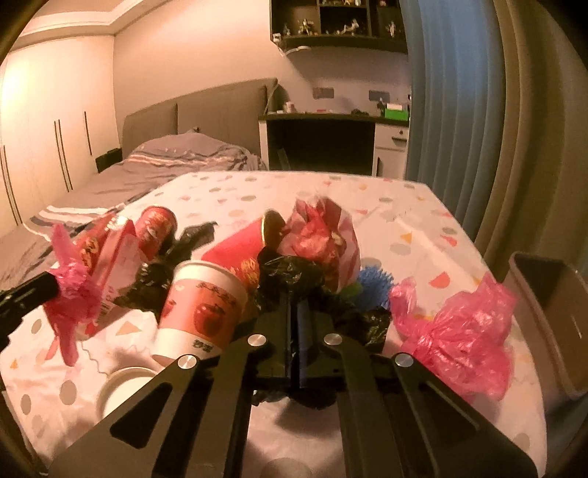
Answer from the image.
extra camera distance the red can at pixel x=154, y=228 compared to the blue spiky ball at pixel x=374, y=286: 5.5 cm
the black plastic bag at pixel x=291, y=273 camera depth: 11.2 cm
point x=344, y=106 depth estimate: 162.2 cm
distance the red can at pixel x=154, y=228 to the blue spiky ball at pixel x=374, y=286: 29.2 cm
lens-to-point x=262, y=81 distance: 152.4 cm
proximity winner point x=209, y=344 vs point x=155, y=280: Point x=209, y=344
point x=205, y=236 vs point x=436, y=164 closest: Point x=205, y=236
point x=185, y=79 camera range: 165.3 cm
